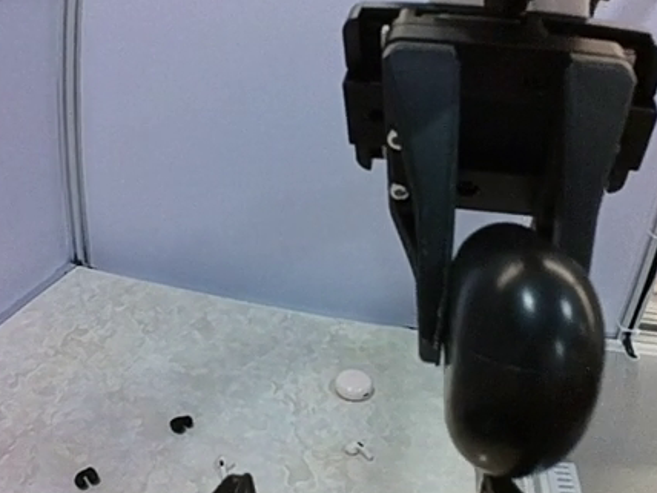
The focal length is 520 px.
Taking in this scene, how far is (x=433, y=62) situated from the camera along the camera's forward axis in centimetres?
12.9

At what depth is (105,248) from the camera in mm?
954

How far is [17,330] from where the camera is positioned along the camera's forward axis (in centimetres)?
69.3

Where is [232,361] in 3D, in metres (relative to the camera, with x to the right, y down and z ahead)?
(-0.133, 0.158, 0.701)

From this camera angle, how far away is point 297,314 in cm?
82.8

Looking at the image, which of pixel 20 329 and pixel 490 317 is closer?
pixel 490 317

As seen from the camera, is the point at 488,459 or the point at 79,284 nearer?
the point at 488,459

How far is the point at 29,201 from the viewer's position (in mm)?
795

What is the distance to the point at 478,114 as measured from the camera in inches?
5.90

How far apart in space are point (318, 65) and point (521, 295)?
73.4 cm

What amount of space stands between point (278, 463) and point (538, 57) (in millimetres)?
514

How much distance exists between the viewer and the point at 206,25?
0.756m

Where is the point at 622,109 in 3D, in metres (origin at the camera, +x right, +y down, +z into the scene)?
(0.076, -0.036, 0.118)

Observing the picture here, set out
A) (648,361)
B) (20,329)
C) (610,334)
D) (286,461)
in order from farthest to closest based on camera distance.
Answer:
(610,334), (648,361), (20,329), (286,461)

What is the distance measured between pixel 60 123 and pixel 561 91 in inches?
36.10

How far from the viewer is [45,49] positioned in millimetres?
750

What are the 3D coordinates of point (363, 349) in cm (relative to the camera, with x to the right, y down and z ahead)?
(5.0, 15.0, 75.4)

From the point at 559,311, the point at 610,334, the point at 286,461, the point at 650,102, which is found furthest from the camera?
the point at 610,334

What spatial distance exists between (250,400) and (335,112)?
16.96 inches

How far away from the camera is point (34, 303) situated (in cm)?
76.9

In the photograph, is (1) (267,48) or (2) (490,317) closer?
(2) (490,317)

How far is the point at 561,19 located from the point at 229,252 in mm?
806

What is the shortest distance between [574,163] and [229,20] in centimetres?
74.1
